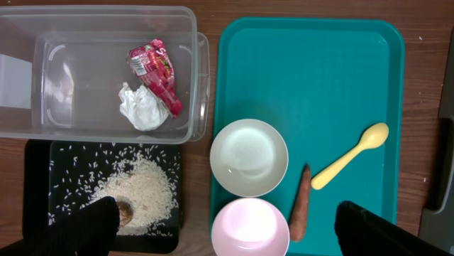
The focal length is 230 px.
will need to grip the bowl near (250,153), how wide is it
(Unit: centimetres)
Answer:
12.6 cm
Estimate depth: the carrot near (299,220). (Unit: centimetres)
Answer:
37.3 cm
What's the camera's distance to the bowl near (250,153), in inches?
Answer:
15.7 in
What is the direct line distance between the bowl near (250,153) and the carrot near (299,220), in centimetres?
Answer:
13.5 cm
